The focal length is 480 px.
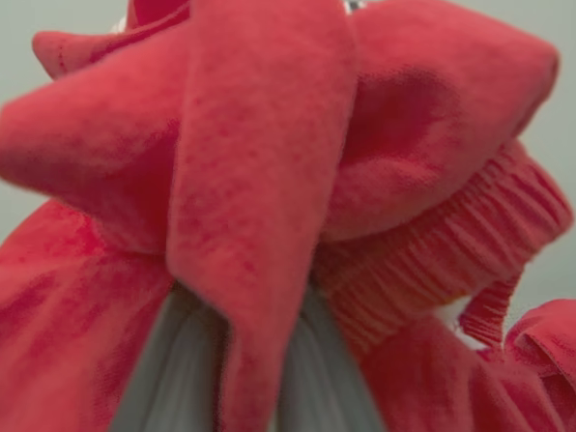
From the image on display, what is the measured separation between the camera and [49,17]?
66.6 centimetres

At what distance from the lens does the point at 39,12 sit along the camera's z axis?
663 mm

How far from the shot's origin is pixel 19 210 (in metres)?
0.758

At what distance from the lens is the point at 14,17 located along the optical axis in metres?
0.662

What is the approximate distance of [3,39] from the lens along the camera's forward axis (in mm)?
671

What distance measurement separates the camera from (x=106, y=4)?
668mm
